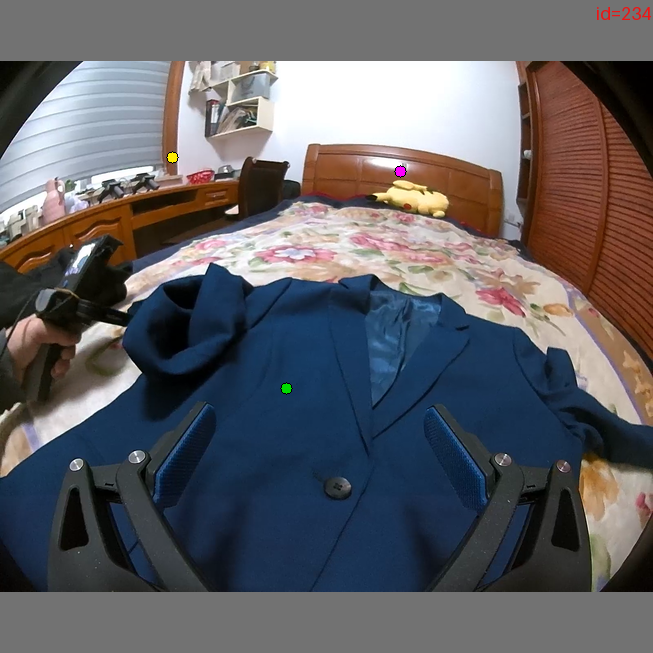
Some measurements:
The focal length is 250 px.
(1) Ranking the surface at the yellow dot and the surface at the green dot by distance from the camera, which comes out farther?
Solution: surface at the yellow dot
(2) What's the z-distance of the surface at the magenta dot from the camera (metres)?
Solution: 1.4
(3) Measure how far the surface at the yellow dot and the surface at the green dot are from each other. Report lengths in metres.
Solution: 2.0
